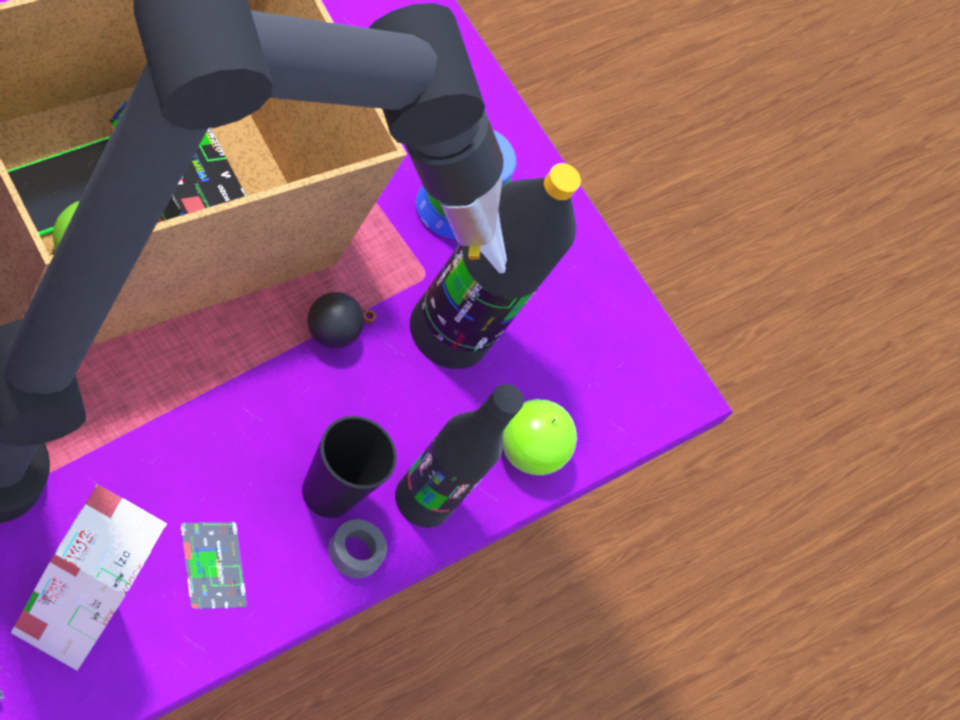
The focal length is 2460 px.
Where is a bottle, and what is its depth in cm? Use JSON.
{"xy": [457, 459], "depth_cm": 228.8}
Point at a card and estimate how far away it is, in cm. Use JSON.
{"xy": [213, 565], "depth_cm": 230.7}
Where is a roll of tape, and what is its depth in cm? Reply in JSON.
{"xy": [348, 561], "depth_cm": 233.9}
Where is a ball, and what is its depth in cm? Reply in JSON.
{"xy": [335, 320], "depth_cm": 241.6}
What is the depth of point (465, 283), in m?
2.38
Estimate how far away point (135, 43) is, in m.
2.43
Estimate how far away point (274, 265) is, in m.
2.42
